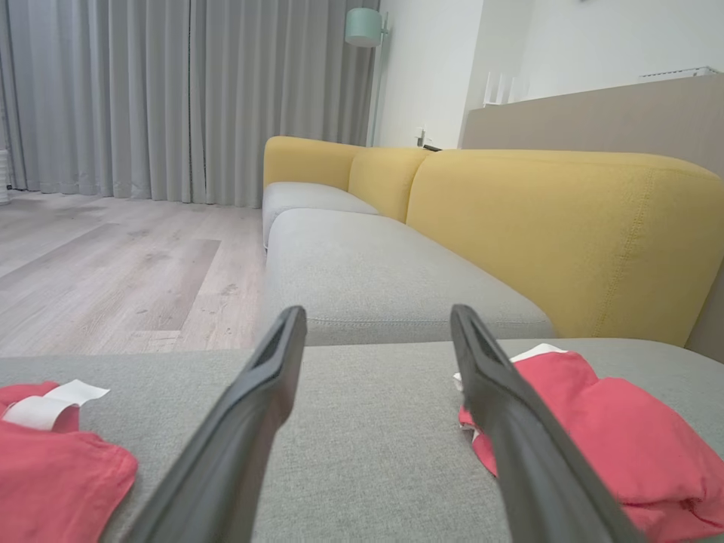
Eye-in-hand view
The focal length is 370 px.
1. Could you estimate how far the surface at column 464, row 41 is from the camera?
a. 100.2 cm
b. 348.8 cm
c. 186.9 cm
c
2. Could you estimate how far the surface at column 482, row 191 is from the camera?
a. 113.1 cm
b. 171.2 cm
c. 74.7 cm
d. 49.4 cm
a
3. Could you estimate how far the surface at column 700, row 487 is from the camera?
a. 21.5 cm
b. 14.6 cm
a
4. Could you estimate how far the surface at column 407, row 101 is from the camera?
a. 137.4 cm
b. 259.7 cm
b
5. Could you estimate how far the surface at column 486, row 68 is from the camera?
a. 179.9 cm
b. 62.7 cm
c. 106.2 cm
a
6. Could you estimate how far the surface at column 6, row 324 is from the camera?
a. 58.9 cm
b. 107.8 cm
b
